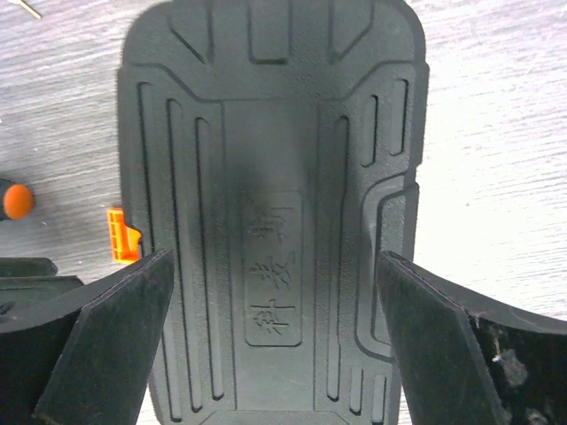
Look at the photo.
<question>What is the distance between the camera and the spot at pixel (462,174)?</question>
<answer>It's about 21.5 cm away.</answer>
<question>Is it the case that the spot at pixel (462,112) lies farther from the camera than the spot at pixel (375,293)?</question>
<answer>yep</answer>
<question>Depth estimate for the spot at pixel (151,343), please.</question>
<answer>Roughly 12.5 cm.</answer>
